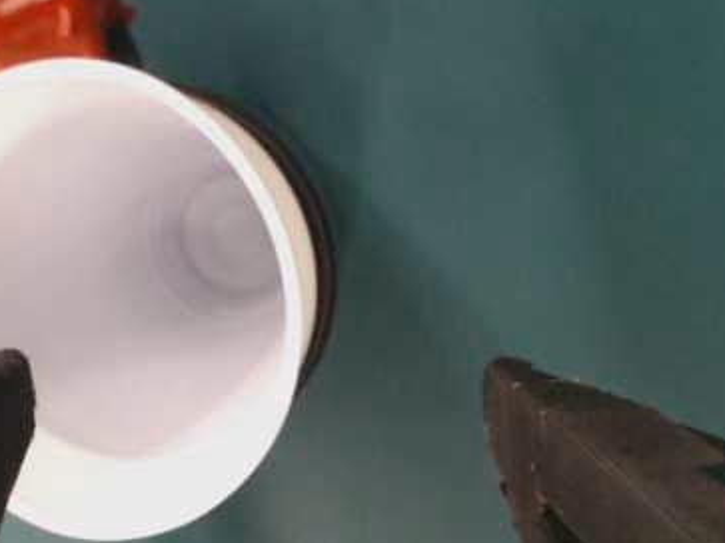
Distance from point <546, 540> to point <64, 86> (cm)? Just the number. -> 12.9
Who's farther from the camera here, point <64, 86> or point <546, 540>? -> point <64, 86>
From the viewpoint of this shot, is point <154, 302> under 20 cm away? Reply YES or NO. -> NO
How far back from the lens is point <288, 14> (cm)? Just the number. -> 29.2
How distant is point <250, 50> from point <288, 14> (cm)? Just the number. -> 1.2
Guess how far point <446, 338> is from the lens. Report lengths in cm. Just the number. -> 30.0
